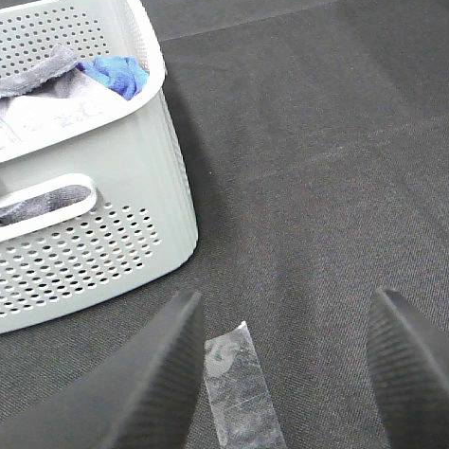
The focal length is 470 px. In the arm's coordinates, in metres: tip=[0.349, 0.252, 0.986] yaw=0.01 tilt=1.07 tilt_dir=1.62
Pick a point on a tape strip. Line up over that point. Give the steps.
Tape strip: at (236, 383)
Going straight down, the gripper lands: below the image
Gap right in the image ≈ -0.051 m
Gap up in the image ≈ 0.077 m
Image right, in the arm's axes = (cos(yaw), sin(yaw)) = (cos(0.01), sin(0.01)) = (1.000, 0.010)
Image up, in the arm's axes = (-sin(yaw), cos(yaw)) = (-0.010, 1.000)
Move = gap right × image right + gap up × image up = -0.051 × (1.000, 0.010) + 0.077 × (-0.010, 1.000) = (-0.052, 0.076) m
New position = tip + move = (0.349, 0.252) + (-0.052, 0.076) = (0.297, 0.328) m
Distance to move = √((-0.052)² + 0.076²) = 0.092 m
Lined up already (within 0.02 m)? 0.092 ≥ 0.02, so no
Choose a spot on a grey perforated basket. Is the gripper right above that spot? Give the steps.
Grey perforated basket: at (106, 240)
Going straight down, the gripper lands: below the image
Gap right in the image ≈ -0.148 m
Gap up in the image ≈ 0.160 m
Image right, in the arm's axes = (cos(yaw), sin(yaw)) = (cos(0.01), sin(0.01)) = (1.000, 0.010)
Image up, in the arm's axes = (-sin(yaw), cos(yaw)) = (-0.010, 1.000)
Move = gap right × image right + gap up × image up = -0.148 × (1.000, 0.010) + 0.160 × (-0.010, 1.000) = (-0.150, 0.159) m
New position = tip + move = (0.349, 0.252) + (-0.150, 0.159) = (0.199, 0.411) m
Distance to move = √((-0.150)² + 0.159²) = 0.219 m
Lined up (within 0.02 m)? 0.219 ≥ 0.02, so no
